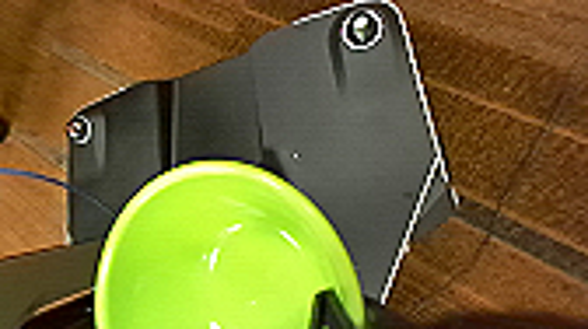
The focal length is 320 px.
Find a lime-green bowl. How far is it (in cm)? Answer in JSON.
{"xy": [222, 253], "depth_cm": 17.2}
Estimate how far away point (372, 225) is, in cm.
39.2
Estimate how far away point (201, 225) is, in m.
0.166
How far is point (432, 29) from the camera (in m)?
0.658
